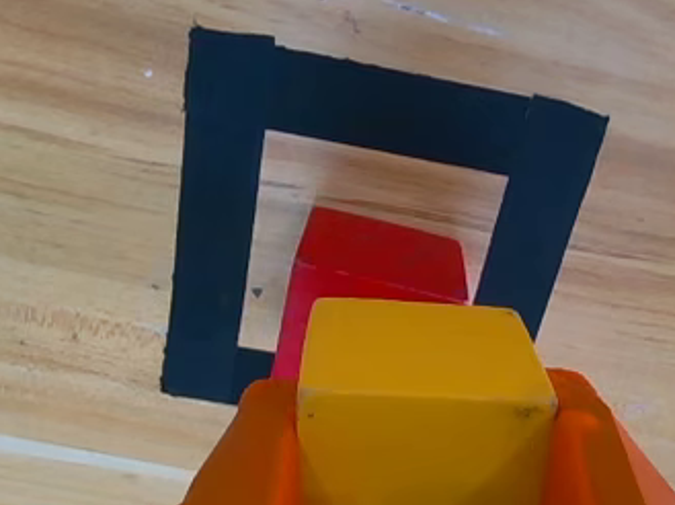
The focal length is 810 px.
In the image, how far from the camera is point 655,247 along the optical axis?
0.21 metres

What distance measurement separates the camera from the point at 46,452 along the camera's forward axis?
0.25 meters

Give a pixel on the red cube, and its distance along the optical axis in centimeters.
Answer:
(376, 259), 18.6 centimeters

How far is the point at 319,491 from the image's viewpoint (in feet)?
0.42

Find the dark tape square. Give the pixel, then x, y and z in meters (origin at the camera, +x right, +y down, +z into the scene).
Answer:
(220, 214), at (-0.030, -0.009, 0.216)

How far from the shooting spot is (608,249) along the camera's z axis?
0.21 meters

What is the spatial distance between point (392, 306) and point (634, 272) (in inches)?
3.69

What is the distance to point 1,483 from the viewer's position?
0.836 feet

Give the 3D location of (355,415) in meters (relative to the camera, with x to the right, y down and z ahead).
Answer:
(0.003, 0.025, 0.123)

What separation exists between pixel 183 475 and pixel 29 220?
89 mm

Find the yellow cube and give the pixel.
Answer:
[419, 434]

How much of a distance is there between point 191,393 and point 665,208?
0.14 metres

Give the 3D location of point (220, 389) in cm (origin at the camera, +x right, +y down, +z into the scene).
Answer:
(-3.4, 4.0, 23.5)

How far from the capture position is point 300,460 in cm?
12.6

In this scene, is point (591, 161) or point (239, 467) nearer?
point (239, 467)

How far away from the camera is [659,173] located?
20.1cm

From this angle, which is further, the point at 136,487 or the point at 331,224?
the point at 136,487

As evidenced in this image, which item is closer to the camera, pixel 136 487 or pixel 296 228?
pixel 296 228

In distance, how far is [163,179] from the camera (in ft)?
0.70
